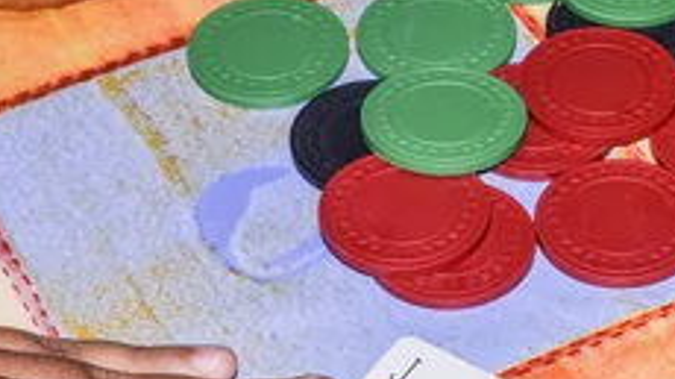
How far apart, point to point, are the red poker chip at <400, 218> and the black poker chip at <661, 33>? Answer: about 9 centimetres
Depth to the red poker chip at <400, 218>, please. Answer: about 73 centimetres
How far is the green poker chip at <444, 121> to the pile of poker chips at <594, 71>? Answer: about 4 centimetres
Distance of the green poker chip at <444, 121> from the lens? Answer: about 74 centimetres
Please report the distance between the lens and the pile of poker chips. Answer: about 76 centimetres
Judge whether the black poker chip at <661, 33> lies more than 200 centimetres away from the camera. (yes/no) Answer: no
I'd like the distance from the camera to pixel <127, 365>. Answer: about 70 centimetres
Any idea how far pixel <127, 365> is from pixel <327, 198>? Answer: about 7 centimetres
